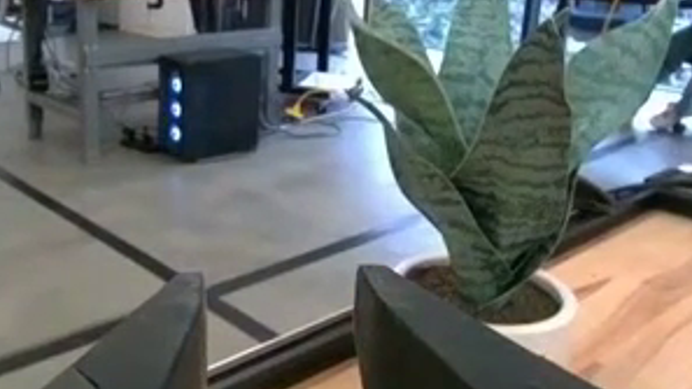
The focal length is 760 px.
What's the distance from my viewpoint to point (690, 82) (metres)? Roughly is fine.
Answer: about 4.32 m
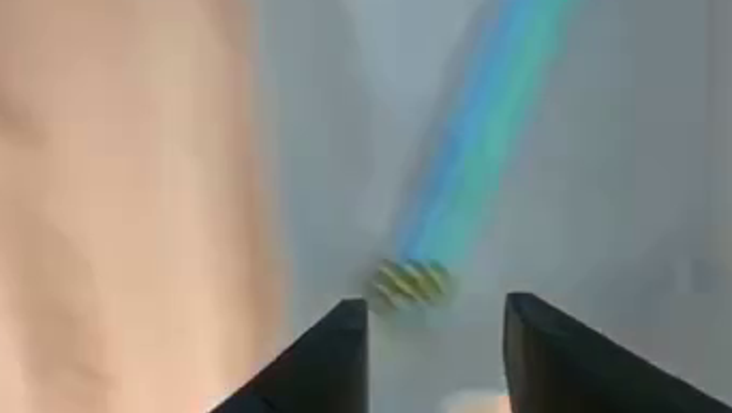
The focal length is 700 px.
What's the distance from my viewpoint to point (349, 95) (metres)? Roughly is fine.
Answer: about 0.24 m
